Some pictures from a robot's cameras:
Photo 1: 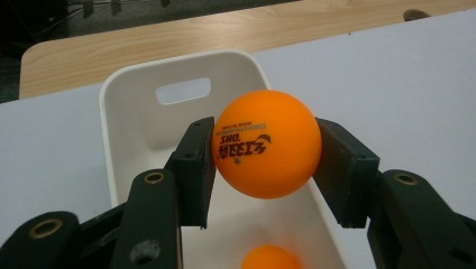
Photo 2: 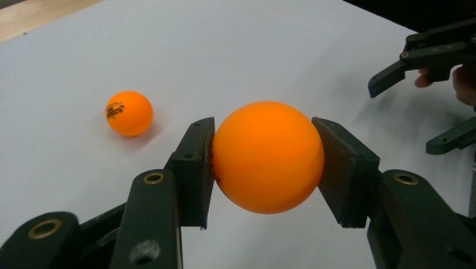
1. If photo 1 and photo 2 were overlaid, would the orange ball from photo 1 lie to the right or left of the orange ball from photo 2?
Right
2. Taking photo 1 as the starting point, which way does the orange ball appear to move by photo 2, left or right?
Left
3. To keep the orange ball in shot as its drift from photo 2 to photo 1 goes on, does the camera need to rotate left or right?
Right
